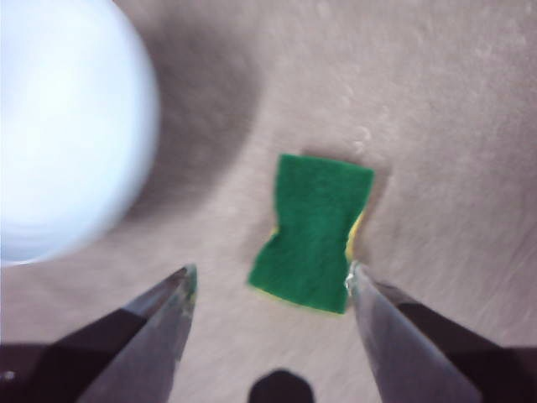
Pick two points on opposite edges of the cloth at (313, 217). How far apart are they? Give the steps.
Actual size ≈ 9.7 cm
Edges: (294, 303), (328, 158)
Size in the image = √((328 − 294)² + (303 − 158)²) = 149 px
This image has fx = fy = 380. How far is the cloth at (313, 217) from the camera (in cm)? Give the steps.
Depth = focal length × actual size ÷ size in the image = 380 × 9.7 ÷ 149 = 24.7 cm
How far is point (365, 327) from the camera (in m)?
0.117
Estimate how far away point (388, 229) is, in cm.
27.4
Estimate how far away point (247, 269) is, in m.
0.290
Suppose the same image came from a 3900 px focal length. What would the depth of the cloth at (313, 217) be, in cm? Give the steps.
Depth = focal length × actual size ÷ size in the image = 3900 × 9.7 ÷ 149 = 253.9 cm
